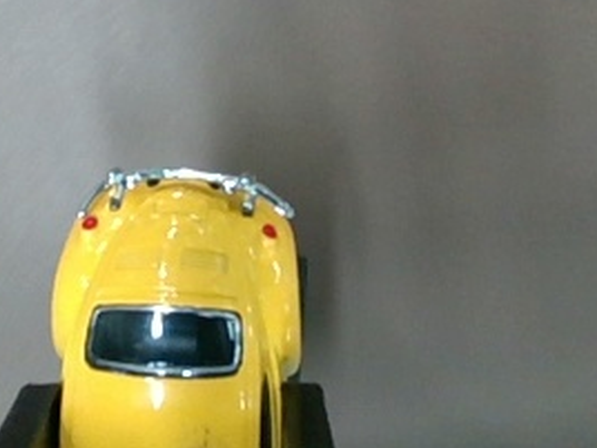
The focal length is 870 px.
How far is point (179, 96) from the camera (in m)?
0.28
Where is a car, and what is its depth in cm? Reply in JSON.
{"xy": [170, 397], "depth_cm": 14.2}
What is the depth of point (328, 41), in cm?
27.4
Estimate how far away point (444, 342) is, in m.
0.28
